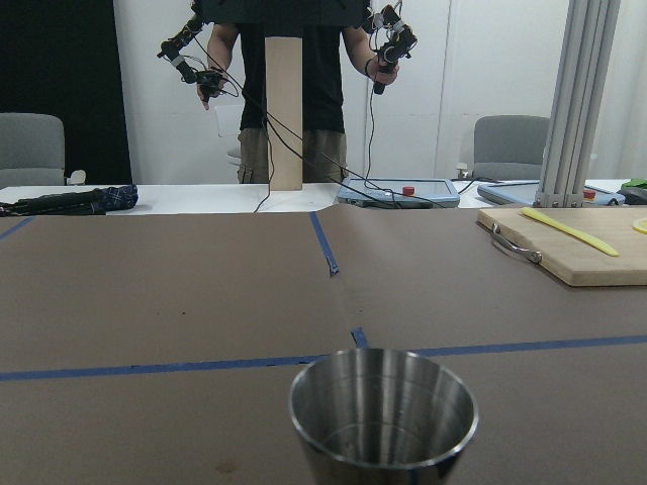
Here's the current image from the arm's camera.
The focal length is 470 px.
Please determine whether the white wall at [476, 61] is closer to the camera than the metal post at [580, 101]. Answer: no
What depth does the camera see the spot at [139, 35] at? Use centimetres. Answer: 225.2
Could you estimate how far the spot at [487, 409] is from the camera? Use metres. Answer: 0.295
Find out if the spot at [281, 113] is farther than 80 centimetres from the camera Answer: yes
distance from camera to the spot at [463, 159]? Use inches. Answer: 107.9
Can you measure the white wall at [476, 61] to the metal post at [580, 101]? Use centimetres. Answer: 206.9
